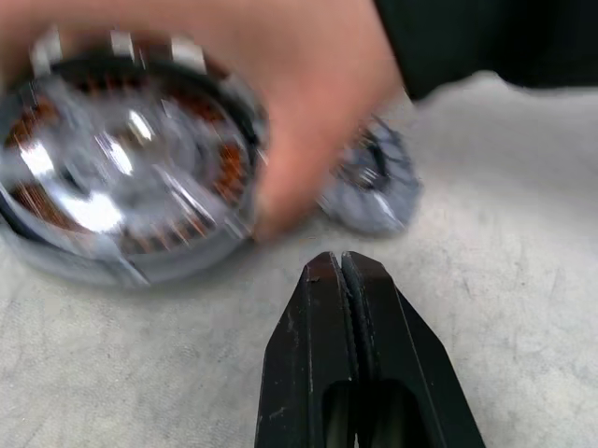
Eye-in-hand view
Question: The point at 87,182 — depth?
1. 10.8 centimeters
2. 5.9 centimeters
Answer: 1. 10.8 centimeters

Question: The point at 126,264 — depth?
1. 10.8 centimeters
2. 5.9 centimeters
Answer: 1. 10.8 centimeters

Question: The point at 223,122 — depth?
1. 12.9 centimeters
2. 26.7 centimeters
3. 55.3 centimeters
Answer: 1. 12.9 centimeters

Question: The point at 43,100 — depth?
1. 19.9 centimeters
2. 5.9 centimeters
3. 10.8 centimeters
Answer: 3. 10.8 centimeters

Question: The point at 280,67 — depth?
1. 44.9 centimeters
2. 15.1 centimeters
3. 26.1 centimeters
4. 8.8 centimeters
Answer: 4. 8.8 centimeters

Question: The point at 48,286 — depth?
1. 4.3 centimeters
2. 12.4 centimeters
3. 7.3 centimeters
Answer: 2. 12.4 centimeters

